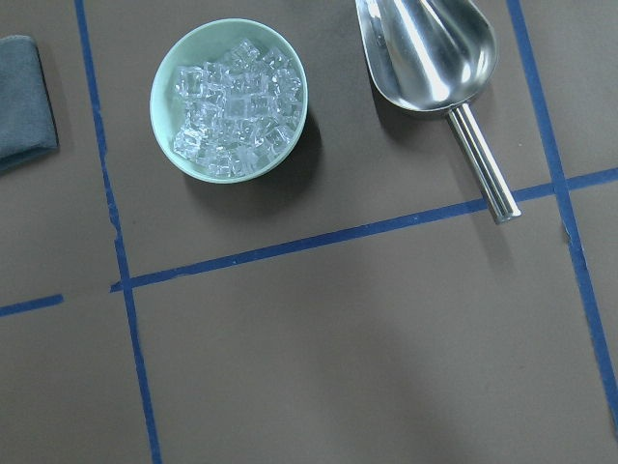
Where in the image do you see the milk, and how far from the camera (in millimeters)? no milk visible
